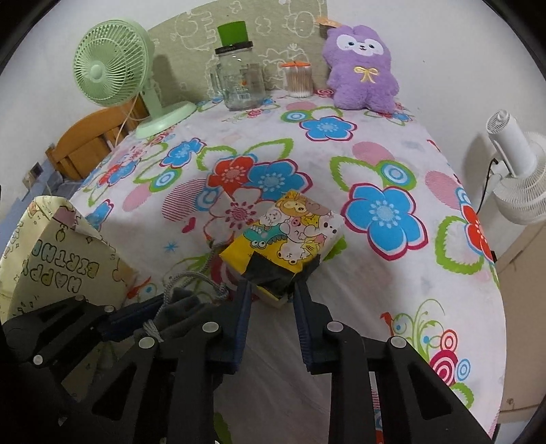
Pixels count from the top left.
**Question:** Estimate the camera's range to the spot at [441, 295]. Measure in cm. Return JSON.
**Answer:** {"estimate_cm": 11.1}

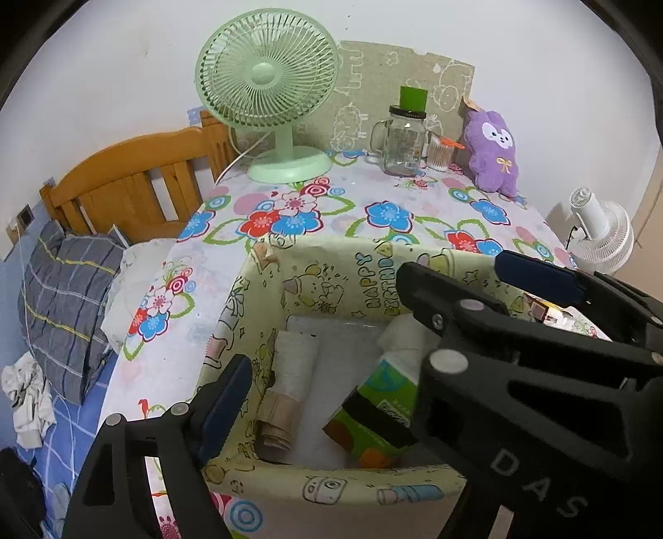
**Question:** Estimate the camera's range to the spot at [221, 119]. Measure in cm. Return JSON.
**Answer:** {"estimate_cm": 30.9}

